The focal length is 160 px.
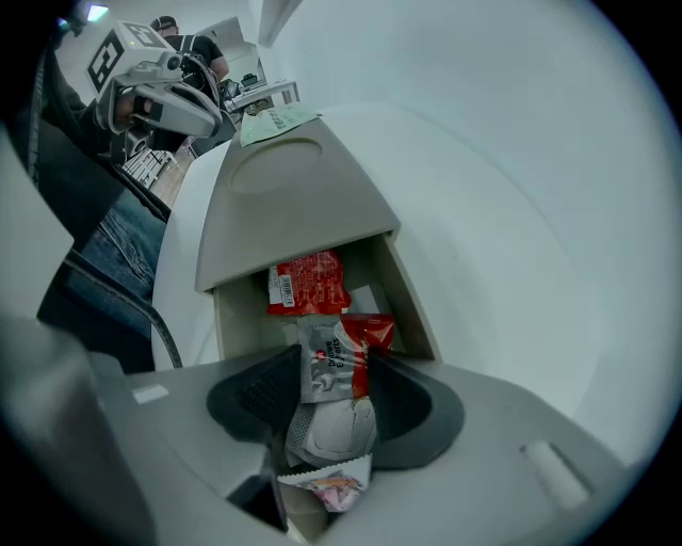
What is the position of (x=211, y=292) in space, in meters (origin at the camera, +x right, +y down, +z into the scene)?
(-0.071, 0.013, 0.078)

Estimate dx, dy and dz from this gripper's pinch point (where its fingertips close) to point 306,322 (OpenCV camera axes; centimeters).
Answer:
(-1.5, -1.5, 0.5)

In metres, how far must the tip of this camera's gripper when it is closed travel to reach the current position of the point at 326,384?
0.026

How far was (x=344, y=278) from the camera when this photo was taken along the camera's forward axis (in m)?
0.126

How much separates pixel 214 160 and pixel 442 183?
17.88 inches

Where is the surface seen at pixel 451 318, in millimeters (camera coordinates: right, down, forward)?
(98, 41, 117)

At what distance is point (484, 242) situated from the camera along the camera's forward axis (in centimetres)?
14.1

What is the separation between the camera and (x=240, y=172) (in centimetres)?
11.5

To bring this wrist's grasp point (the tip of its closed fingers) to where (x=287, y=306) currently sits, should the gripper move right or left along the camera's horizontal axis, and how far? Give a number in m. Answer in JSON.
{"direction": "left", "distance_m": 0.028}

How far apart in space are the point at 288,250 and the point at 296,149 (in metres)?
0.106

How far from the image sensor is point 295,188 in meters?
0.095

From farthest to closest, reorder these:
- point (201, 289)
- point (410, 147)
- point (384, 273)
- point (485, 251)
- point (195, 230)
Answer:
point (410, 147), point (195, 230), point (485, 251), point (384, 273), point (201, 289)

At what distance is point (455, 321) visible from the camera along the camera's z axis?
4.56 inches

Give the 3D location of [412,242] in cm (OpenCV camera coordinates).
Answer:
(7.5, -2.7, 14.8)

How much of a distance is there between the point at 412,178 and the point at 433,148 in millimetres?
116

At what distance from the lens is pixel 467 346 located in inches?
4.20

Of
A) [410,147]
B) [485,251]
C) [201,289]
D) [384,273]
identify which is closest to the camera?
[201,289]

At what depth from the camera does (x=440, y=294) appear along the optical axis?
126 millimetres

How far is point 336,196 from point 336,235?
0.028 m

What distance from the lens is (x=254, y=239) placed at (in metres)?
0.081

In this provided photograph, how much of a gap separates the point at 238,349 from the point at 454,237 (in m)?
0.213

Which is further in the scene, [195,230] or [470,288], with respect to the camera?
[195,230]

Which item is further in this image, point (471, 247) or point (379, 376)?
point (471, 247)

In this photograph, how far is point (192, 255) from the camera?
0.551 ft

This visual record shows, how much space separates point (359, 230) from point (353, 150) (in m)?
0.224

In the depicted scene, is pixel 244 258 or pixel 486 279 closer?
pixel 244 258

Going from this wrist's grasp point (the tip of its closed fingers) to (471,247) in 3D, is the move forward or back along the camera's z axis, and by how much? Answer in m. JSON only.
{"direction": "forward", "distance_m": 0.033}
